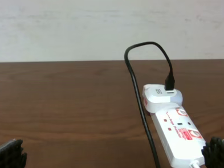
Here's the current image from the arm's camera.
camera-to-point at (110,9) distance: 21 in
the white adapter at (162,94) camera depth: 14 in
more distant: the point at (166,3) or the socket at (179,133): the point at (166,3)
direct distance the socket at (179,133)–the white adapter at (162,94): 4 in
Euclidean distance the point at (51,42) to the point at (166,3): 14 in
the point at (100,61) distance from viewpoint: 24 in
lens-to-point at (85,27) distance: 22 in
